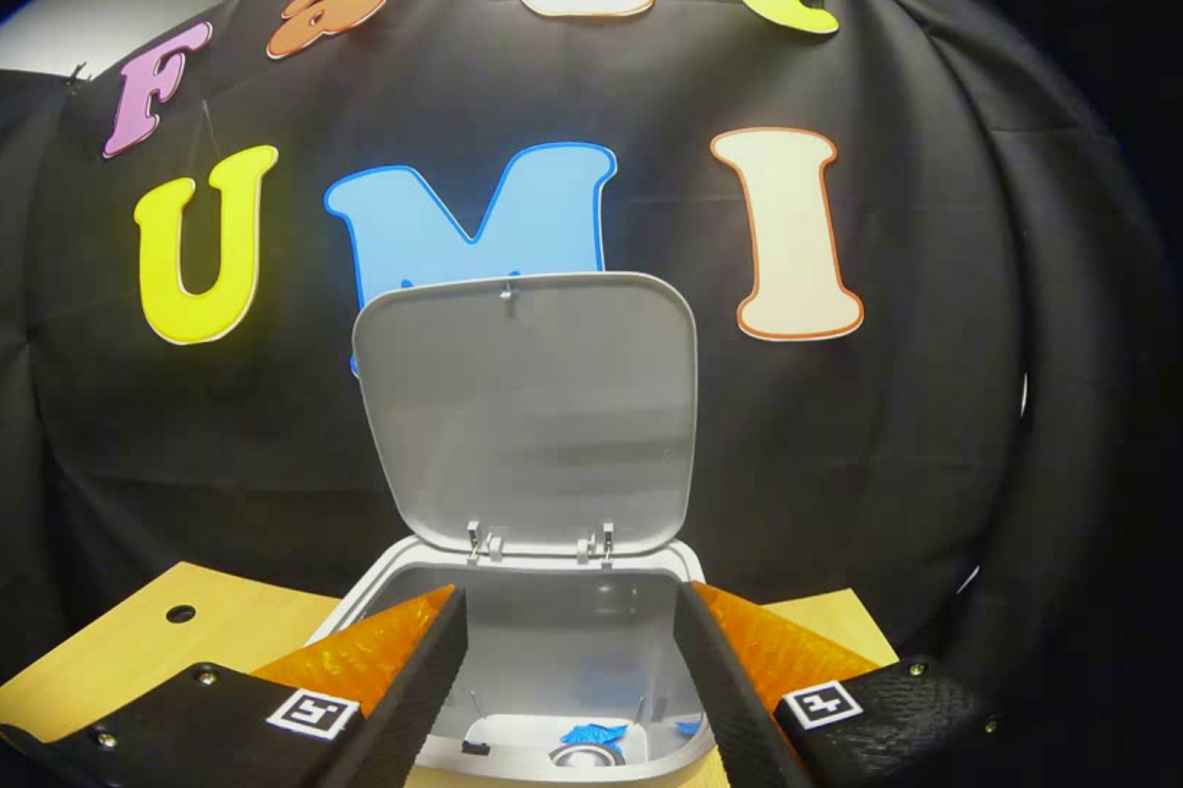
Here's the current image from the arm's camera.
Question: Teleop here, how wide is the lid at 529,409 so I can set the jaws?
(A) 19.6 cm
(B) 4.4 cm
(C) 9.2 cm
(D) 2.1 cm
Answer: (A)

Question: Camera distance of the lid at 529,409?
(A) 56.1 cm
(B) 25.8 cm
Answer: (B)

